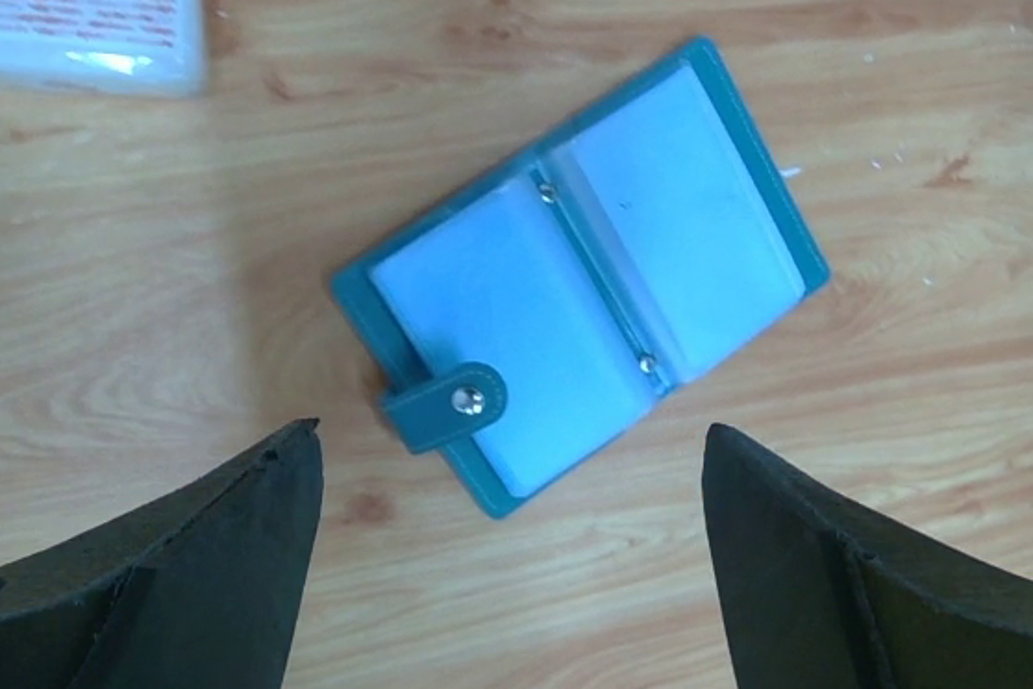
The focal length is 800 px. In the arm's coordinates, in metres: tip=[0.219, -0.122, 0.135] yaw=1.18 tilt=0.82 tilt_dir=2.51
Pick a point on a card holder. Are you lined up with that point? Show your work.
Card holder: at (571, 289)
Where the gripper would land if it went straight down: (422, 362)
Offset right in the image ≈ 0.051 m
Offset up in the image ≈ 0.024 m
Image right, in the arm's axes = (cos(yaw), sin(yaw)) = (cos(1.18), sin(1.18)) = (0.381, 0.925)
Image up, in the arm's axes = (-sin(yaw), cos(yaw)) = (-0.925, 0.381)
Move = offset right * image right + offset up * image up = 0.051 * (0.381, 0.925) + 0.024 * (-0.925, 0.381) = (-0.003, 0.056) m
Target = tip + move = (0.219, -0.122) + (-0.003, 0.056) = (0.216, -0.066) m
Length of the move = sqrt((-0.003)^2 + 0.056^2) = 0.056 m
Lined up (within 0.02 m)? 0.056 >= 0.02, so no
